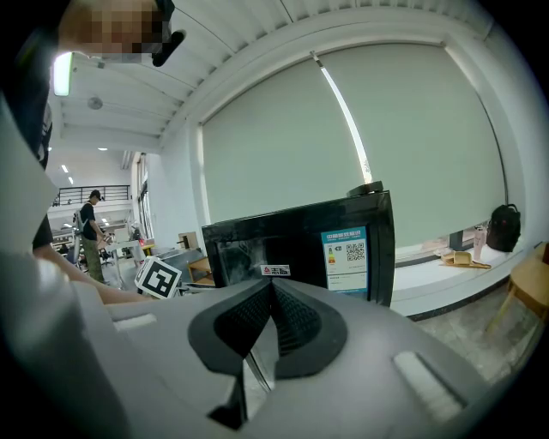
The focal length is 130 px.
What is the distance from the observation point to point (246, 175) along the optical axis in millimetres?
1280

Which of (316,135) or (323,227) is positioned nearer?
(323,227)

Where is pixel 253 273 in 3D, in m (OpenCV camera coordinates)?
(-0.039, 0.113, 0.250)

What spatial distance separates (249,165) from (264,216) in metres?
1.176

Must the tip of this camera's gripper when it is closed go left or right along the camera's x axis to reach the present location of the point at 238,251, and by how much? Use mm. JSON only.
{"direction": "left", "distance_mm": 63}

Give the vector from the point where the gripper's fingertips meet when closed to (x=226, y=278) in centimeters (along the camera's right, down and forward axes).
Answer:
(-10.2, 9.2, 17.7)

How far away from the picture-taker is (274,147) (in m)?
1.119

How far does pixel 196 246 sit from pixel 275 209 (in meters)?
1.080

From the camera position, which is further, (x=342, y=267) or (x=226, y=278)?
(x=226, y=278)

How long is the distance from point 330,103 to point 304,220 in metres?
1.241

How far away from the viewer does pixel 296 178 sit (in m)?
1.067

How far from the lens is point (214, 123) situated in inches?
56.30

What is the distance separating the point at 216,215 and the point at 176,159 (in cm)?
114.5

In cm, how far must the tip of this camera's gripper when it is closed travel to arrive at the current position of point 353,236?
14.1

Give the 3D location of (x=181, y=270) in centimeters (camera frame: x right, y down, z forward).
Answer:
(-94.3, 55.3, 113.0)

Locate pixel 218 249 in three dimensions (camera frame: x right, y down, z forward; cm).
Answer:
(-12.6, 7.6, 28.3)

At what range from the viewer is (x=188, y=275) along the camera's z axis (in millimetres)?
1179

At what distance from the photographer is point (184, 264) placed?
117.0 centimetres

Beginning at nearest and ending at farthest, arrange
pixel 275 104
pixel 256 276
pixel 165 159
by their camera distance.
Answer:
pixel 256 276
pixel 275 104
pixel 165 159

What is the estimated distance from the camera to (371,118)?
710 mm

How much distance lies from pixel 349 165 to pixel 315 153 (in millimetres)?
285

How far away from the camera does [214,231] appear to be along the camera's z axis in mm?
283

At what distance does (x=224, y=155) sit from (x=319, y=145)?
41.61 inches

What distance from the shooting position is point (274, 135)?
110.1 centimetres

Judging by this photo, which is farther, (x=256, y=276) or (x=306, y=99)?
(x=306, y=99)

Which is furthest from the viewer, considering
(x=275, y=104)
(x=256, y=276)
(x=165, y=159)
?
(x=165, y=159)

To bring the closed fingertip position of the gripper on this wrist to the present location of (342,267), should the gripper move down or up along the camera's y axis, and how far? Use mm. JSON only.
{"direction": "down", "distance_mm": 26}
